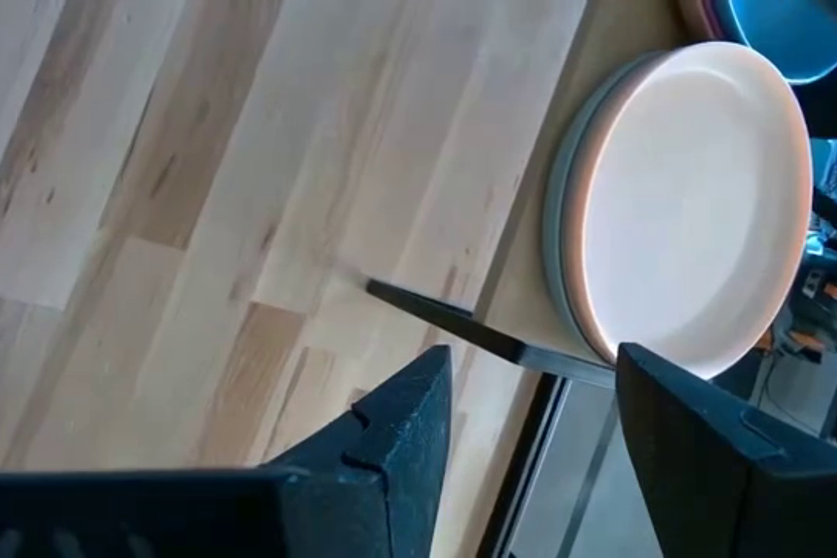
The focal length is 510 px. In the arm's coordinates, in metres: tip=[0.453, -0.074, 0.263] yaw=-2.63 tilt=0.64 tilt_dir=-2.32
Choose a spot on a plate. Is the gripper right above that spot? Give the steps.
Plate: at (688, 200)
Going straight down, the gripper lands at: (271, 247)
Offset right in the picture ≈ 0.195 m
Offset up in the picture ≈ 0.031 m
Picture right, in the arm's axes = (cos(yaw), sin(yaw)) = (cos(-2.63), sin(-2.63)) = (-0.872, -0.490)
Picture up, in the arm's axes = (-sin(yaw), cos(yaw)) = (0.490, -0.872)
Move = offset right × picture right + offset up × picture up = 0.195 × (-0.872, -0.490) + 0.031 × (0.490, -0.872) = (-0.155, -0.123) m
Goal = tip + move = (0.453, -0.074) + (-0.155, -0.123) = (0.298, -0.197) m
Length of the move = √((-0.155)² + (-0.123)²) = 0.198 m
Lined up (within 0.02 m)? 0.198 ≥ 0.02, so no
